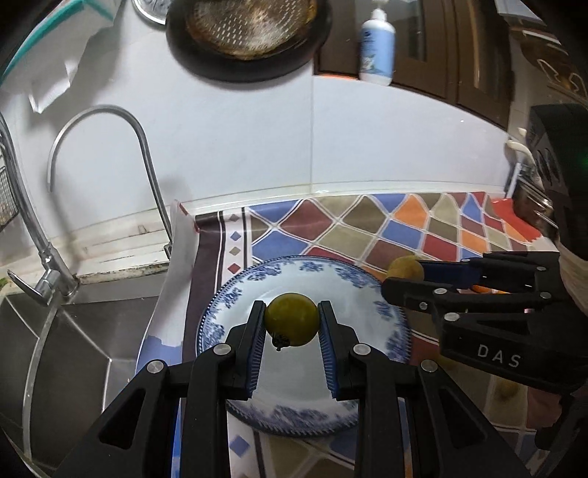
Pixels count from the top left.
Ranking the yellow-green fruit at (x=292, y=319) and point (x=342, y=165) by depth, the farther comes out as point (x=342, y=165).
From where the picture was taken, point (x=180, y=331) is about 226 mm away.
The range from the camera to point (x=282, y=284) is 271 mm.
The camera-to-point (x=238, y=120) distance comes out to 285 mm.
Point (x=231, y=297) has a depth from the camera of 250 mm.
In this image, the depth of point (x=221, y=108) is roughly 268 mm.
